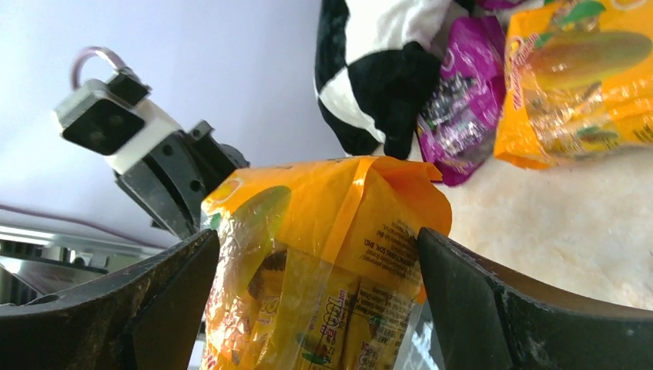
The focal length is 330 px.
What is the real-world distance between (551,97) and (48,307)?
28.0 cm

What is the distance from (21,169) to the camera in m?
0.71

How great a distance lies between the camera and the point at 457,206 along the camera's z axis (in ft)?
1.37

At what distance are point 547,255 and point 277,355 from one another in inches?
10.56

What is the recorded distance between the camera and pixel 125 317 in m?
0.08

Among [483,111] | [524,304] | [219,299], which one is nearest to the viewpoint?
[524,304]

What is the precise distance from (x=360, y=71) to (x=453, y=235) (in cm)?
23.9

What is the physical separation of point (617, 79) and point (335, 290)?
0.21 meters

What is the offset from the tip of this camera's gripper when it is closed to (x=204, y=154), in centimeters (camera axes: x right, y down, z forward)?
(-8.6, -4.5, 9.6)

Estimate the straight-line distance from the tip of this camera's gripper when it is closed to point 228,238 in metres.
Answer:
0.04

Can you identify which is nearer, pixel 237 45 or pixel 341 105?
pixel 341 105

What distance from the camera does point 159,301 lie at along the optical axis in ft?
0.31

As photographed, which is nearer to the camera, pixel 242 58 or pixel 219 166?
pixel 219 166

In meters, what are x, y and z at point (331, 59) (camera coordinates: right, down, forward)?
(0.007, -0.190, 0.497)

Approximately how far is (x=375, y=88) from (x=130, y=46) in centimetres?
57.3

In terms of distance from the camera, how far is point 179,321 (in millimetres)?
106

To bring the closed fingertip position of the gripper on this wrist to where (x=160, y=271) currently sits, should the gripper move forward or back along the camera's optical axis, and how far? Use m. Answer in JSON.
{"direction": "back", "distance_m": 0.054}

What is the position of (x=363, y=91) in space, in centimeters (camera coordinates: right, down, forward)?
(4.8, -12.4, 43.3)

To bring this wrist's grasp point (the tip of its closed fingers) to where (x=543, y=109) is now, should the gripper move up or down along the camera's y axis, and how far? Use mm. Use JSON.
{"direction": "up", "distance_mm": 76}

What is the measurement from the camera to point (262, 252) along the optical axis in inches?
5.36

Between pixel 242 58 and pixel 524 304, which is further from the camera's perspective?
pixel 242 58

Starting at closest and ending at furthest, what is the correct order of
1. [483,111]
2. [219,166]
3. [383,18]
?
[219,166] → [483,111] → [383,18]

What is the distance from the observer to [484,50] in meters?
0.33

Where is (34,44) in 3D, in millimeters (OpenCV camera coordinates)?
(-583, -284, 656)

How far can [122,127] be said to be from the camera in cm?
23.9

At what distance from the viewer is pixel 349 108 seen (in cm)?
50.6

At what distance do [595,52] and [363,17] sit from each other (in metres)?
0.29
